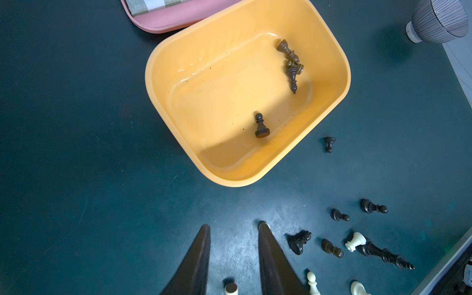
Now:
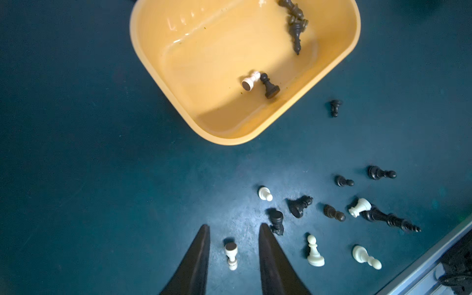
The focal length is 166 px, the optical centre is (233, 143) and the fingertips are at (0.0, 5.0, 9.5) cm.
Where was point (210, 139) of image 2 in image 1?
[214, 179]
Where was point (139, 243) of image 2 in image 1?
[133, 286]
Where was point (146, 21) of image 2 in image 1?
[161, 67]
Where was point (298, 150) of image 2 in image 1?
[296, 184]
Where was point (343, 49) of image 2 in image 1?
[336, 95]
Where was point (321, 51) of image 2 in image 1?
[316, 92]
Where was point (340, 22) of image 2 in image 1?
[333, 71]
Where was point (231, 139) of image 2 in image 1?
[234, 181]
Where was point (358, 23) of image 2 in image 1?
[348, 74]
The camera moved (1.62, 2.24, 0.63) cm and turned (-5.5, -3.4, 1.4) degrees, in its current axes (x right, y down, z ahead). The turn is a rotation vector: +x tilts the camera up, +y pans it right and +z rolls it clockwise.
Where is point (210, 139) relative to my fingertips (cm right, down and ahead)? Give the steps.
Same point in image 1: (214, 179)
Lens distortion: small, but non-square pixels can throw off triangulation
Depth ≈ 15.3 cm
Right of the camera = (x - centre x) × depth / focal length = (210 - 233) × 15.3 / 166 = -2.1 cm
Down from the camera = (y - centre y) × depth / focal length = (139 - 143) × 15.3 / 166 = -0.4 cm
Offset = (right, down, depth) - fingertips = (-2.1, -0.4, 15.3) - (0.0, 5.0, 9.5) = (-2.1, -5.4, 5.8) cm
Between the fingers? no
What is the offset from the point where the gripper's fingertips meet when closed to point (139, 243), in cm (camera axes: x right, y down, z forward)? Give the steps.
Same point in image 1: (133, 286)
Lens distortion: small
Corrected for the turn = (133, 286) rotated by (5.5, 3.4, -1.4) degrees = (155, 259)
Disparity in x = 155 - 139 = 16 px
Pixels from centre = 155 - 233 = -78 px
Depth = (focal length × move right - pixels from centre × move ahead) / disparity = (166 × 1.62 - (-78) × 0.63) / 16 = (268.92 - (-49.14)) / 16 = 318.06 / 16 = 19.9 cm
Right of the camera ≈ -11.4 cm
Down from the camera ≈ 11.3 cm
Offset = (right, down, depth) - fingertips = (-11.4, 11.3, 19.9) - (0.0, 5.0, 9.5) = (-11.4, 6.3, 10.4) cm
Between the fingers? no
